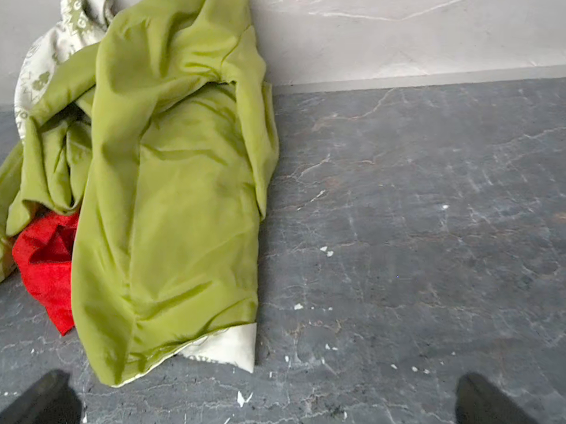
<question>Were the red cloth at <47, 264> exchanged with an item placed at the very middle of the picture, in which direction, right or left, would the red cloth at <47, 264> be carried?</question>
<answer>right</answer>
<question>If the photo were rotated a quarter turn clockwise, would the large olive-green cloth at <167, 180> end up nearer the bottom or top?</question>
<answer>top</answer>
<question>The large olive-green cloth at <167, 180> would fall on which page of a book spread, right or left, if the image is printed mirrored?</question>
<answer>right</answer>
